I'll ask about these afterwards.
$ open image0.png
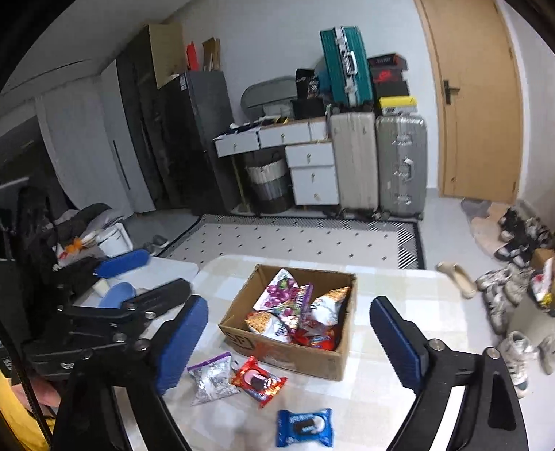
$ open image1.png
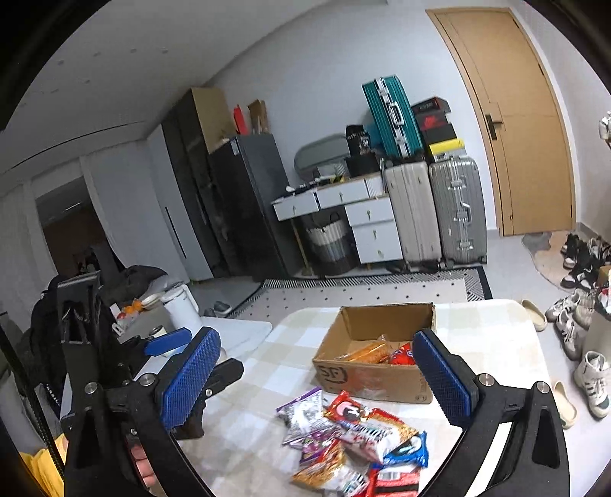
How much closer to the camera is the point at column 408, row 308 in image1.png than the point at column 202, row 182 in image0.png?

5.9 feet

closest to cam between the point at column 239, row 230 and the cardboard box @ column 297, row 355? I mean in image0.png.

the cardboard box @ column 297, row 355

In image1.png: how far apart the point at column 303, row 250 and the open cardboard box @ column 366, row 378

about 6.7 feet

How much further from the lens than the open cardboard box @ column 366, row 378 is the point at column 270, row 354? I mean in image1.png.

about 0.9 feet

